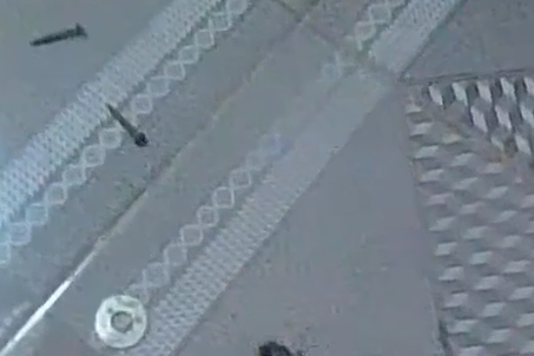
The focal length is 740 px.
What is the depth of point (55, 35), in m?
0.446
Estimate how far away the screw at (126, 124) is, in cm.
42.9
